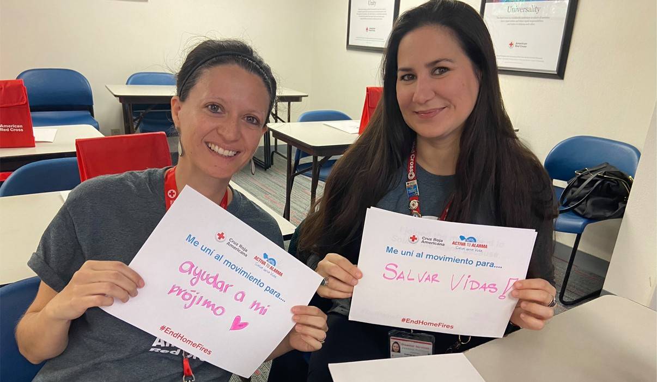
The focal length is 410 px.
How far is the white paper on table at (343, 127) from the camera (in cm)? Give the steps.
Edges: (323, 123), (359, 123)
True span ≈ 30.7 cm
Span in pixels = 359 − 323 = 36 px
Distance from the camera = focal length × true span ÷ span in pixels = 410 × 30.7 ÷ 36 = 349.6 cm
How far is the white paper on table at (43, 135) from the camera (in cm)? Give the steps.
Edges: (33, 131), (57, 131)
True span ≈ 14.6 cm
Span in pixels = 57 − 33 = 24 px
Distance from the camera = focal length × true span ÷ span in pixels = 410 × 14.6 ÷ 24 = 249.4 cm
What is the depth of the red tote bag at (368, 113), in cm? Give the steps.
Edges: (369, 86), (360, 134)
True span ≈ 33.1 cm
Span in pixels = √((369 − 360)² + (134 − 86)²) = 49 px
Distance from the camera = focal length × true span ÷ span in pixels = 410 × 33.1 ÷ 49 = 277.0 cm
